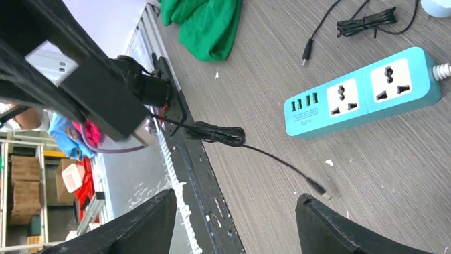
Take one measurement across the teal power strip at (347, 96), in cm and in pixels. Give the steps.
True span ≈ 15.8 cm
Opposite edges: (284, 115), (431, 73)
Span in pixels = √((431 - 284)² + (115 - 73)²) = 153 px
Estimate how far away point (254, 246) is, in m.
0.429
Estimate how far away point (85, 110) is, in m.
0.166
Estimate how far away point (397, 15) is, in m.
0.298
